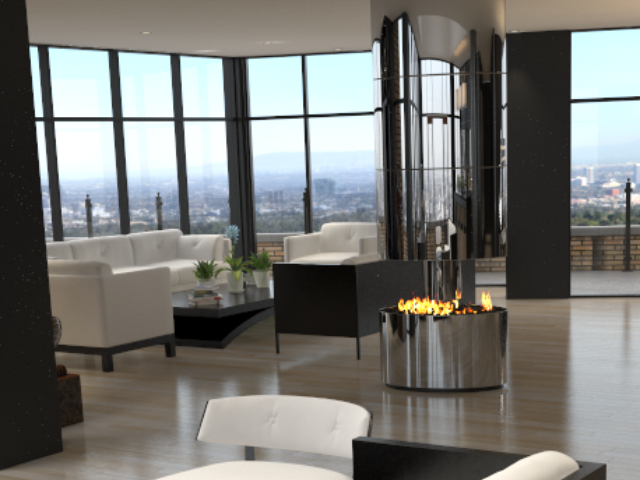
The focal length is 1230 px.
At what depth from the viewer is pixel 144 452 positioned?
6.85 m

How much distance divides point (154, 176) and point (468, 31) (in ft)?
20.8

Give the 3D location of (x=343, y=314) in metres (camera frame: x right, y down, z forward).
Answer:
(0.18, 0.59, 9.75)

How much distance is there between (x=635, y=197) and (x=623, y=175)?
10.2 inches

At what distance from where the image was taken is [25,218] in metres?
6.75

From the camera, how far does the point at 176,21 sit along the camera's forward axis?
10.7 metres

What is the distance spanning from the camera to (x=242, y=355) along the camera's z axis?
1015 cm

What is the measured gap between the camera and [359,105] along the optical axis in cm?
1465

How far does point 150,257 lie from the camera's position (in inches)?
515

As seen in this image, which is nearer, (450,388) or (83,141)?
(450,388)

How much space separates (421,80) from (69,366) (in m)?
3.81

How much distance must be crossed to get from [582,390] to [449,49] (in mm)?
2383

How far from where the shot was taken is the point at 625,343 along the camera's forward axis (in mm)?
9974

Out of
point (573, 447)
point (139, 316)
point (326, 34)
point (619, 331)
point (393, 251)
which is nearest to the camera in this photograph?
point (573, 447)

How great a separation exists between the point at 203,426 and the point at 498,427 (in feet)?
9.06

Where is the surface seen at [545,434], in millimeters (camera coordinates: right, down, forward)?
(1283, 1102, 6921)

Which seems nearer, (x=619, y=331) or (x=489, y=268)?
(x=619, y=331)

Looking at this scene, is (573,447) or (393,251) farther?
(393,251)

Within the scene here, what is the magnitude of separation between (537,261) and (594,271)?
2.02 ft

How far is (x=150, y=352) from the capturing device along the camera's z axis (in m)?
10.5

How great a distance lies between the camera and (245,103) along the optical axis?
14852mm

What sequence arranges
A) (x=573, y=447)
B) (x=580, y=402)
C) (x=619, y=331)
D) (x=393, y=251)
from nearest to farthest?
(x=573, y=447)
(x=580, y=402)
(x=393, y=251)
(x=619, y=331)

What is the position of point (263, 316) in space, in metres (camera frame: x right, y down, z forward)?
(-0.50, 0.68, 10.97)
